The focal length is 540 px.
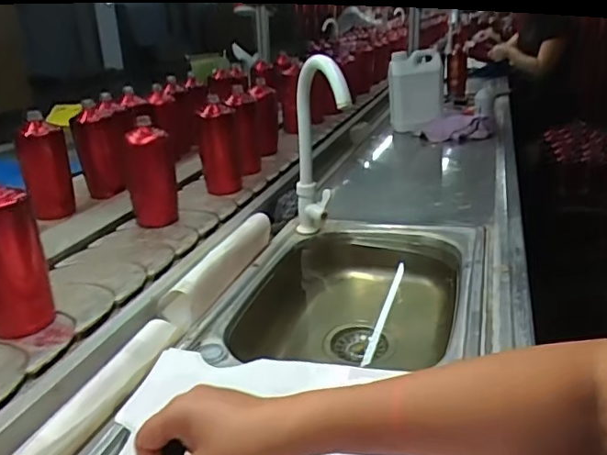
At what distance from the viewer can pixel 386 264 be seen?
0.994 m

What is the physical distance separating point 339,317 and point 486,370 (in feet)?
1.736

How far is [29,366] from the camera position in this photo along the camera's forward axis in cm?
60.5

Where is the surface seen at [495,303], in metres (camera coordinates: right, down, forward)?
(0.245, 0.097, 0.690)

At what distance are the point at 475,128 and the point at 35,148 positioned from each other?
115.6 centimetres

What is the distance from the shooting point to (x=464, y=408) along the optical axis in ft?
1.234

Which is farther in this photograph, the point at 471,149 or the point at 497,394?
the point at 471,149

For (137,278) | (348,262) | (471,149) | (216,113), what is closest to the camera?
(137,278)

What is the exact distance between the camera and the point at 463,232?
0.929 metres

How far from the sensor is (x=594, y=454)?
36.2cm

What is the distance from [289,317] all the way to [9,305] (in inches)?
17.31

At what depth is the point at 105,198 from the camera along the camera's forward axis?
1.238 m

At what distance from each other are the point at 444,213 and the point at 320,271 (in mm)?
297

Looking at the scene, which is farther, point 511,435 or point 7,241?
point 7,241

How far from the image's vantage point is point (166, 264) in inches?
33.44

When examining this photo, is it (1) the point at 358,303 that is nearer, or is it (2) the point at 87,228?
(1) the point at 358,303

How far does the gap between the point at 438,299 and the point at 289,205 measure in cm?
37.7

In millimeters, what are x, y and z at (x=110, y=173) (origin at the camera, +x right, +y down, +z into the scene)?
(-424, -118, 1206)

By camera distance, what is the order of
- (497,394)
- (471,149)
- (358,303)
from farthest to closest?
1. (471,149)
2. (358,303)
3. (497,394)

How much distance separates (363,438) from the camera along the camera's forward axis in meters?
0.387

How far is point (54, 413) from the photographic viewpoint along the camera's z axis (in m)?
0.551

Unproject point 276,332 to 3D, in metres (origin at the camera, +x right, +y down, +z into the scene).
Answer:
(-0.045, 0.180, 0.932)
